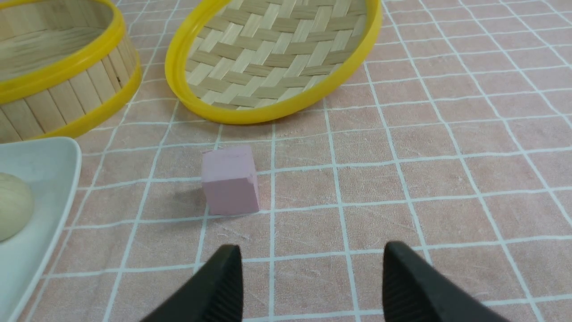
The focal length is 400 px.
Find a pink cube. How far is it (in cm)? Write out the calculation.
Location: (229, 180)
Edge pixels: (226, 148), (232, 214)
Apparent size = √((232 − 226)² + (214 − 148)²) = 66 px
Physical size ≈ 4.7 cm
Depth = focal length × physical size / apparent size = 400 × 4.7 / 66 = 28.5 cm
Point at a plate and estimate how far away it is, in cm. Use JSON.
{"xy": [42, 161], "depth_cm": 33.1}
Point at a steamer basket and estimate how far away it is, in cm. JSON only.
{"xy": [262, 54], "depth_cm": 42.7}
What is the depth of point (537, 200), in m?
0.28
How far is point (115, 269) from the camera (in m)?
0.26
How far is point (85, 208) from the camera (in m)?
0.31
